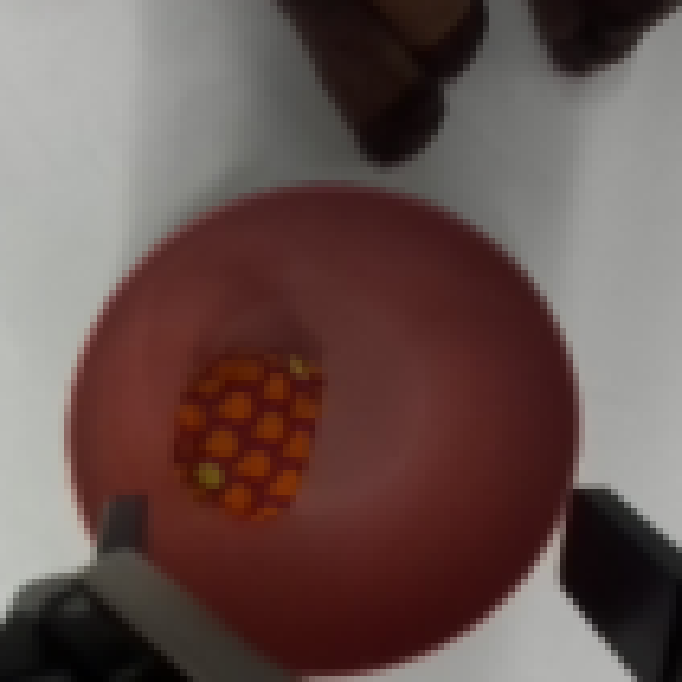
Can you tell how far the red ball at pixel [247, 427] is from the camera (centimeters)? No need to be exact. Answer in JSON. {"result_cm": 29}
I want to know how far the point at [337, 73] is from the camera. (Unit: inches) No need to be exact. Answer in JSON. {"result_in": 11}
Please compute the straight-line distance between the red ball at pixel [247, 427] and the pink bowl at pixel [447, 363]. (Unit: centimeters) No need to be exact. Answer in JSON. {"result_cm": 8}
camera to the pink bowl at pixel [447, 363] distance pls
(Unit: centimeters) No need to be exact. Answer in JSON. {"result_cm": 31}
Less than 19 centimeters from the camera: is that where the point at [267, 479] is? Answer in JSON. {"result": false}
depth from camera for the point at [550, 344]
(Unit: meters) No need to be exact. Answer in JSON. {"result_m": 0.28}
